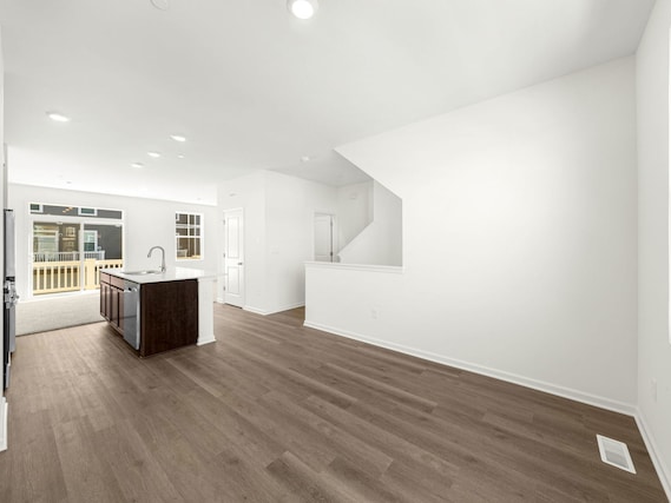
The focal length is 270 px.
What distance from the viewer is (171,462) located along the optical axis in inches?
65.6

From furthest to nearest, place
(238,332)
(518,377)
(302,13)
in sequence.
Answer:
(238,332), (518,377), (302,13)

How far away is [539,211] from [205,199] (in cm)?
848

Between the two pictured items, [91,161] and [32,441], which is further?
[91,161]

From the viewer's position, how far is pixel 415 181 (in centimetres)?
317

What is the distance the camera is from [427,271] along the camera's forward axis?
3.09 meters

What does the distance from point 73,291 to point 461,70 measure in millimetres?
9733

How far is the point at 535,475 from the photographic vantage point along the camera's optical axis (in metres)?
1.51

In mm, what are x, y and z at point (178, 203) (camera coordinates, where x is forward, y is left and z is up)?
(8890, 4977, 1546)

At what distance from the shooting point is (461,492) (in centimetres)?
142

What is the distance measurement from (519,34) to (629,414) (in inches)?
115

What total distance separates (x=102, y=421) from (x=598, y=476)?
3261 millimetres

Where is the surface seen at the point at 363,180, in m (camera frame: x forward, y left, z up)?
(5.98, -0.65, 1.56)

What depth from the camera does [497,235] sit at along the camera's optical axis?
2595 mm

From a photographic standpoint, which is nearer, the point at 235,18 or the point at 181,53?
the point at 235,18

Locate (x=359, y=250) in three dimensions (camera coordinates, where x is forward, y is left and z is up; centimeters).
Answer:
(504, -46, 2)

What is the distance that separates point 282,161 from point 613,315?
455 centimetres

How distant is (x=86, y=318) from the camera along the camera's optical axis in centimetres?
496

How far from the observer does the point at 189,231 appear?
930 centimetres

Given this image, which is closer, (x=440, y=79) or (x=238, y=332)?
(x=440, y=79)

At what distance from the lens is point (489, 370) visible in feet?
8.69

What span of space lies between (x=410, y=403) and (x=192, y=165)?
196 inches

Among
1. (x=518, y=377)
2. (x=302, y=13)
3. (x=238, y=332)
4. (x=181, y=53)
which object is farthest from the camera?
(x=238, y=332)
